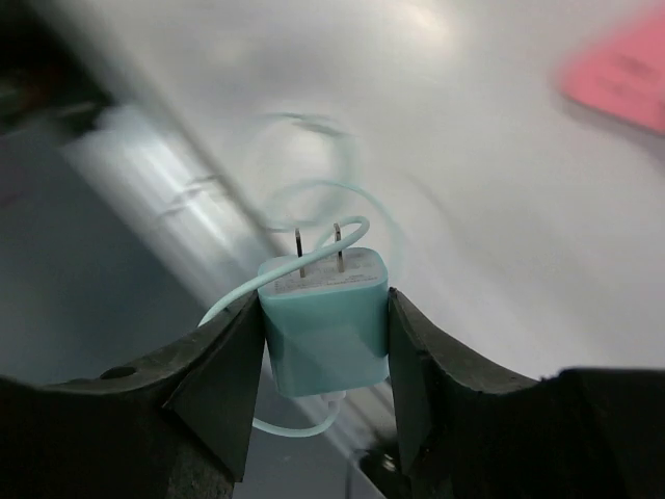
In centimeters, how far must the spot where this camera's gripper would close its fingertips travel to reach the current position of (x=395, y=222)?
20.4

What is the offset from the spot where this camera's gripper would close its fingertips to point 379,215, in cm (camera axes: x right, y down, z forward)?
(3.8, -4.5, 19.4)

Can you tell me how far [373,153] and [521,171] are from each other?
11.5cm

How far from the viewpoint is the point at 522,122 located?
11.93 inches

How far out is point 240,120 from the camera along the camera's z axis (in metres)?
0.342

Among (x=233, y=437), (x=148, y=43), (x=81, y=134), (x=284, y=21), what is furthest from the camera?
(x=81, y=134)

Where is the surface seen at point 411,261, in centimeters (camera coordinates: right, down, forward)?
(6.1, 1.2, 34.9)

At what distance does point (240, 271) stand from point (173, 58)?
0.191 meters

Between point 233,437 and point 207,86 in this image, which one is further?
point 207,86

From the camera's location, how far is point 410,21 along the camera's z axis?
0.979 ft

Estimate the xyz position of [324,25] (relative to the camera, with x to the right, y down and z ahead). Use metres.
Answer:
(-0.012, -0.170, 0.310)

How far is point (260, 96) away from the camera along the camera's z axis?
13.14 inches

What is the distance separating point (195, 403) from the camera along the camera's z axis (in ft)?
0.253

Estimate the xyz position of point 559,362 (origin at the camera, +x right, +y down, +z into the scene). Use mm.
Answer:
(189, 99, 349)

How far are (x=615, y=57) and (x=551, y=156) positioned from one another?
0.074 m

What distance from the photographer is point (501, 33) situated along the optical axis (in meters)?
0.290

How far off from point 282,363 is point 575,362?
31.3 cm

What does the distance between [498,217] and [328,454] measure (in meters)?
0.292

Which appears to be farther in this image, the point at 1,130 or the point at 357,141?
the point at 1,130

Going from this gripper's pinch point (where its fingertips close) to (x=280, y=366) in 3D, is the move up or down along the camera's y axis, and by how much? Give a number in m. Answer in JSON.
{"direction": "down", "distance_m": 0.021}

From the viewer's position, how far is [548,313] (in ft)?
1.113

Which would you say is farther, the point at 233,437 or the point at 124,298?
the point at 124,298

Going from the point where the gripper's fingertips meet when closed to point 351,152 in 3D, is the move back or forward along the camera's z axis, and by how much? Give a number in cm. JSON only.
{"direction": "forward", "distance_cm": 18.4}

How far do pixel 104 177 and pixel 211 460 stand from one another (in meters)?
0.369

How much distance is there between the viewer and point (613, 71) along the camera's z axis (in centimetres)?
25.6

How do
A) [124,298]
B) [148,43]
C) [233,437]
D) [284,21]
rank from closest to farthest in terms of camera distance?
[233,437]
[284,21]
[148,43]
[124,298]

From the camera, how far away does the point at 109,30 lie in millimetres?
342
